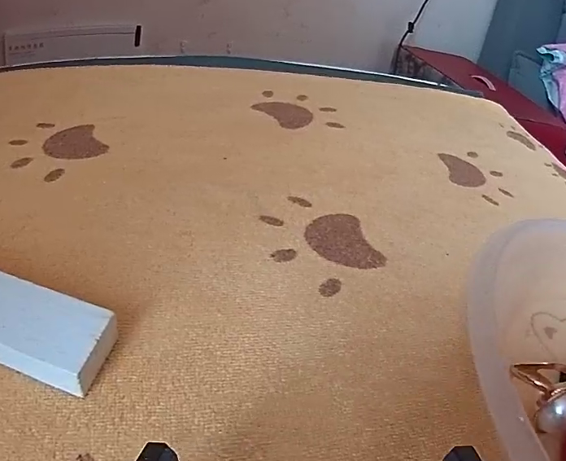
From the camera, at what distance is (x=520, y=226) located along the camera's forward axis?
232mm

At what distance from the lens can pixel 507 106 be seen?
45.97 inches

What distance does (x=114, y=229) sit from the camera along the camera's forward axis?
0.225 meters

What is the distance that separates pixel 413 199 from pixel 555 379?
0.138 m

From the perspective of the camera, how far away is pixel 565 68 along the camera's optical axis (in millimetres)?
1276

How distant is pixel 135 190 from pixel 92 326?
0.103 m

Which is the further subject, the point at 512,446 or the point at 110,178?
the point at 110,178

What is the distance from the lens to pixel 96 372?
0.532 feet

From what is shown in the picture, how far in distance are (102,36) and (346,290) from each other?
4.506 ft

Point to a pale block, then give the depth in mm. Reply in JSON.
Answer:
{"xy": [9, 322], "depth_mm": 157}

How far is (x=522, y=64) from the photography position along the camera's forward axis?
1401 millimetres

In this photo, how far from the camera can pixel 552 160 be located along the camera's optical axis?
413mm

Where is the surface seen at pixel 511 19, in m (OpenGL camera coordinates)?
(0.731, 0.731, -1.437)

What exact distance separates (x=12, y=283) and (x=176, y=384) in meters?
0.074

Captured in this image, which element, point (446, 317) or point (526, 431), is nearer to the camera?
point (526, 431)

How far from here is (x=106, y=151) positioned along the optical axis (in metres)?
0.275

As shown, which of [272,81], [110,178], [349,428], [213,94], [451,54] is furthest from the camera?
[451,54]

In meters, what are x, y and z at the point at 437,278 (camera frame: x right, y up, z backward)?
(0.077, -0.023, -0.239)
